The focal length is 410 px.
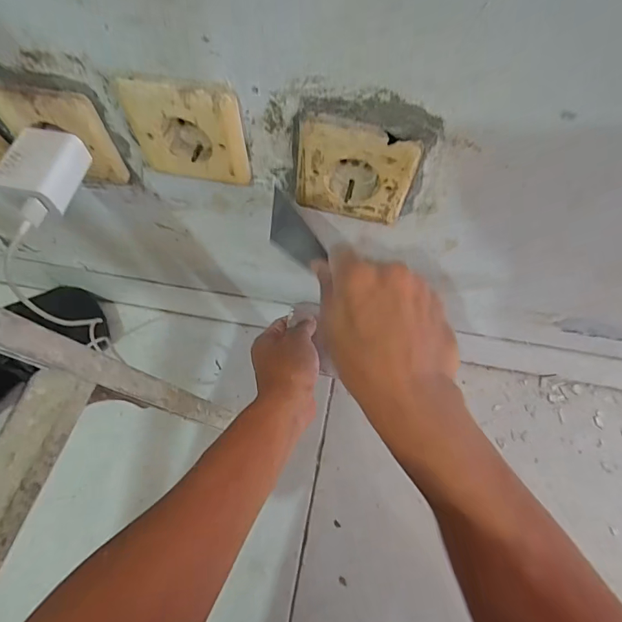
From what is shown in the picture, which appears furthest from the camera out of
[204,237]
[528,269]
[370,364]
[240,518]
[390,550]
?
[390,550]

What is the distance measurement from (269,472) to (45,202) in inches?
10.09

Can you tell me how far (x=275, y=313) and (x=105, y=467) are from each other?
28.2cm

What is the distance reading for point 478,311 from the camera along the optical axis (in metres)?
0.437

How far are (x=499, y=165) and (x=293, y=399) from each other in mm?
237

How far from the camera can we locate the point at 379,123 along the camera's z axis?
0.256 m

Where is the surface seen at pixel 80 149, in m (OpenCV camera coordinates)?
(-0.172, -0.120, 0.307)

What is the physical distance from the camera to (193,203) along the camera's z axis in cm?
36.6

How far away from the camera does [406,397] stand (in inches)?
9.57

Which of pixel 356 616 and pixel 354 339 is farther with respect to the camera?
pixel 356 616

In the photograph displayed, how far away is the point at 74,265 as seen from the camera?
0.519 meters

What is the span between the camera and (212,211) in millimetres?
372

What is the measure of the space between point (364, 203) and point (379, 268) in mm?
68

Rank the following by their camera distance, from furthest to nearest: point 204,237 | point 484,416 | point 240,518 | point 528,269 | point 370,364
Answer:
point 484,416, point 204,237, point 528,269, point 240,518, point 370,364

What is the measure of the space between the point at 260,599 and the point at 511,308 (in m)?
0.406

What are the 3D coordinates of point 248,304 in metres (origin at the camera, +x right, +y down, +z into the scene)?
(-0.080, -0.008, 0.530)

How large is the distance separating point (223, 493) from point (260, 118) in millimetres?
255

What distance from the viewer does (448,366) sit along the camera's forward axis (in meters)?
0.268

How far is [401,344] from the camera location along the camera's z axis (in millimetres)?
252

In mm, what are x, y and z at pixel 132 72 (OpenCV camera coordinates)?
(-109, -146, 252)

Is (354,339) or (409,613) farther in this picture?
(409,613)

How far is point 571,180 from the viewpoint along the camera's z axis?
268 mm

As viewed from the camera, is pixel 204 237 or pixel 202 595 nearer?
pixel 202 595
